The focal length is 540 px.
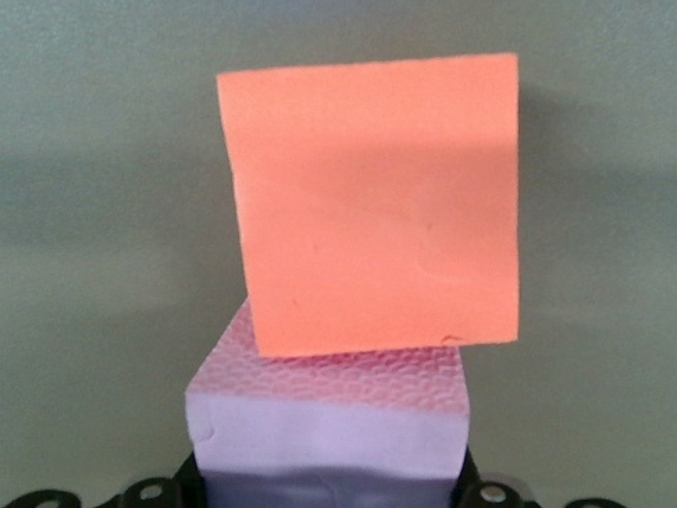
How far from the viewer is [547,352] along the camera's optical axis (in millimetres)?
181

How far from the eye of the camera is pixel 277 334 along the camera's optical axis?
0.117 m

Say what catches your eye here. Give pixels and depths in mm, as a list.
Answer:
- gripped cube (332, 472): 113 mm
- table cube (374, 199): 107 mm

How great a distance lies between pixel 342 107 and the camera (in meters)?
0.102

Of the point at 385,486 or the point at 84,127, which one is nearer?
the point at 385,486

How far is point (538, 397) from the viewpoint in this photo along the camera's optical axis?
186 mm

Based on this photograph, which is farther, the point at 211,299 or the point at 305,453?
the point at 211,299

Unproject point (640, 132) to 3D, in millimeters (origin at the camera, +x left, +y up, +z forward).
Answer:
(-91, 37, 157)

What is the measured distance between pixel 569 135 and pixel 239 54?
100 mm

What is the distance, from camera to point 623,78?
152 mm

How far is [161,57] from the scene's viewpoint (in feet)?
0.519

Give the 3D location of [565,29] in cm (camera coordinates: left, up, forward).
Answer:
(-6.5, 6.4, 14.9)

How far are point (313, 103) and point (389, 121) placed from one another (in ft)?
0.049

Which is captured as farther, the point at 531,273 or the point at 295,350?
the point at 531,273

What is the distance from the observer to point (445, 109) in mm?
101

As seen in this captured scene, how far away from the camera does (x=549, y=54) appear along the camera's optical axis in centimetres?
15.2

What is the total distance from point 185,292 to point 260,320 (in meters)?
0.073

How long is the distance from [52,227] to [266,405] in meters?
0.109
